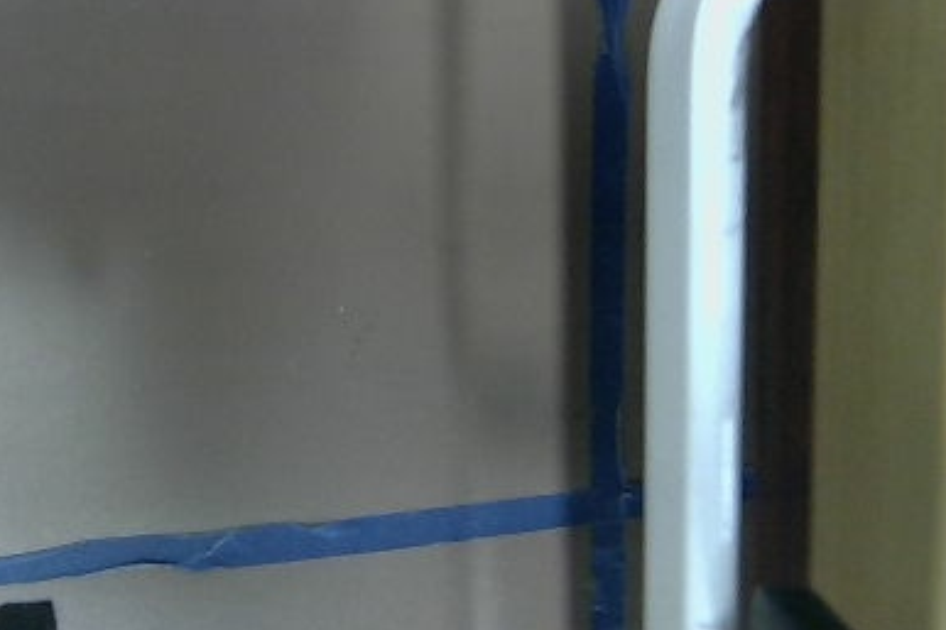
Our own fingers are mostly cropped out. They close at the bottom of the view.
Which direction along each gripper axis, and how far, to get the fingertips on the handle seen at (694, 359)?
right 5.3 cm; up 2.9 cm; forward 3.5 cm

